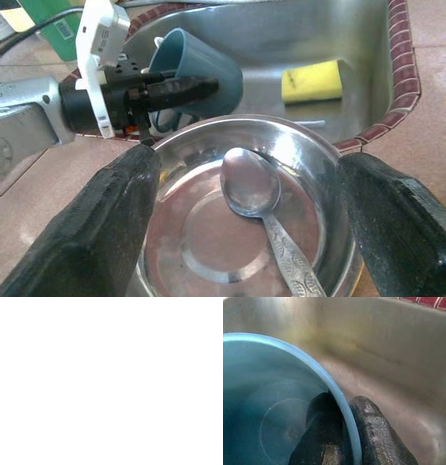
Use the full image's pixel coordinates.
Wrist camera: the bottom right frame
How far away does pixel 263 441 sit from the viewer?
5.19 inches

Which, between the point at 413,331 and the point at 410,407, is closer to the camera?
the point at 413,331

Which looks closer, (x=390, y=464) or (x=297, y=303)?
(x=390, y=464)

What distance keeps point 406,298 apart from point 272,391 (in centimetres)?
17.5

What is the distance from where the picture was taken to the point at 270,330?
322 millimetres

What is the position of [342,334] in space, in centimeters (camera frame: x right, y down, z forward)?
(1.1, -6.7, 31.1)

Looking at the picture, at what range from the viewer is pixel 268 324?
0.314 metres

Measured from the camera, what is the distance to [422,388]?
0.266 metres

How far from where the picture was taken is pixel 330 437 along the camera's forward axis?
63 millimetres

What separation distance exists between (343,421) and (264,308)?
27.5cm

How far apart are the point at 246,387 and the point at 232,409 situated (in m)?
0.016

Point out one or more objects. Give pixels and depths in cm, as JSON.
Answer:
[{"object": "cup", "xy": [236, 438], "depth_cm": 12.3}]

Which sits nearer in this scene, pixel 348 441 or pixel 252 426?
pixel 348 441

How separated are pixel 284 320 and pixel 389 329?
160 mm

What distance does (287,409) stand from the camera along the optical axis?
0.134 metres

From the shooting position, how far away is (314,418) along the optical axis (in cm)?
7.2

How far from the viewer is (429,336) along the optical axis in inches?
8.98

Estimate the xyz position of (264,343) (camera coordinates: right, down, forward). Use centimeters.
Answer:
(-2.2, -1.2, 6.7)
